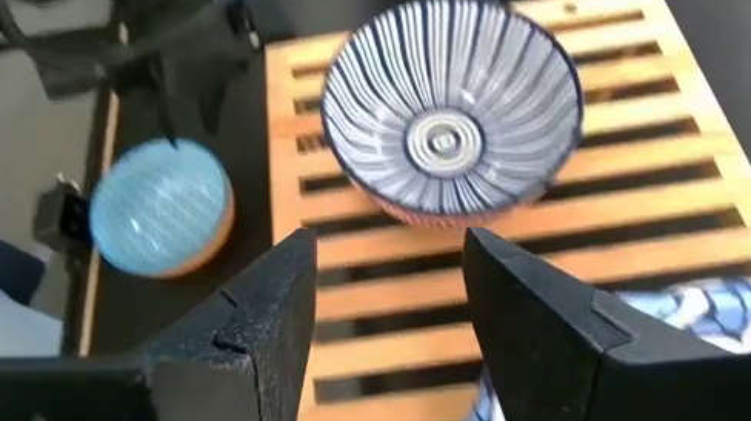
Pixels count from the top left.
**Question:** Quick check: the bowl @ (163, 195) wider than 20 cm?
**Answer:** No

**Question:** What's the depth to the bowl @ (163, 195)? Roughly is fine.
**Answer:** Approx. 44 cm

